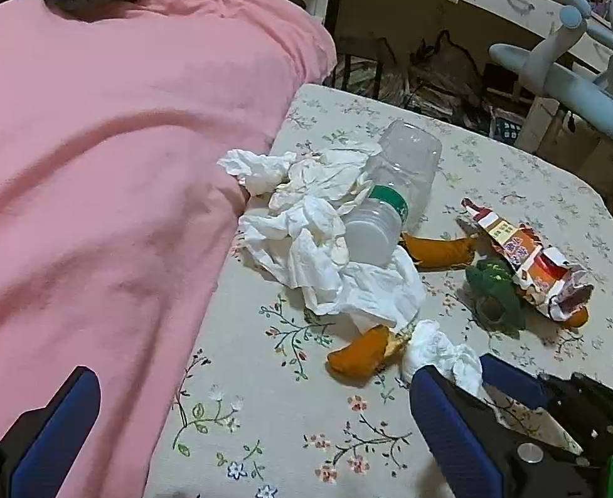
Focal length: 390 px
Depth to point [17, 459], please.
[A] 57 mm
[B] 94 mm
A
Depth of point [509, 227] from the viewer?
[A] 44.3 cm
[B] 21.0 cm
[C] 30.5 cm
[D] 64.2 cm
C
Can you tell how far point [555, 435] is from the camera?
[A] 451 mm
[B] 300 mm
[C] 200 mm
C
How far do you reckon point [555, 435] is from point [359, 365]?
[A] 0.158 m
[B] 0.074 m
A
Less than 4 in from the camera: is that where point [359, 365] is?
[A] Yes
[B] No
B
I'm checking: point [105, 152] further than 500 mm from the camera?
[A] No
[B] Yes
A
